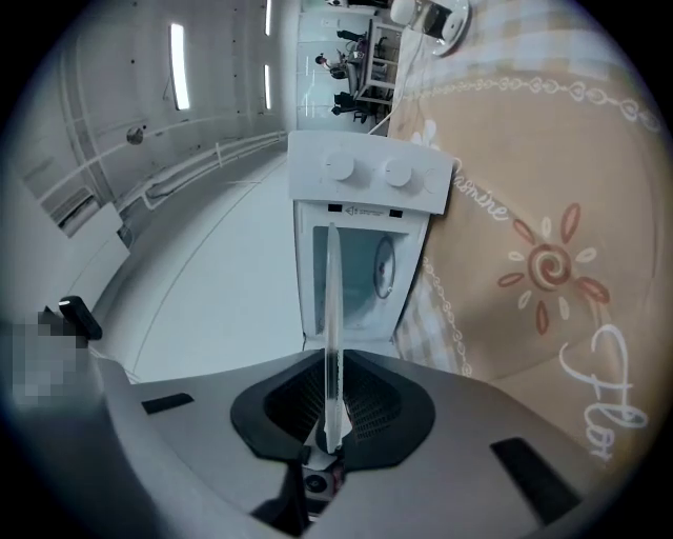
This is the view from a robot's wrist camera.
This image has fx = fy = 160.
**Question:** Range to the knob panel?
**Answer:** Approximately 18.9 cm

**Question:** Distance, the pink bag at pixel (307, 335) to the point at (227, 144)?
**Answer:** I can't find the pink bag in this picture.

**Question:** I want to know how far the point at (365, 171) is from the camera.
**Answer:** Approximately 19.1 cm

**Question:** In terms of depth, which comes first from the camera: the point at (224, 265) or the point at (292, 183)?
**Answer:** The point at (292, 183)

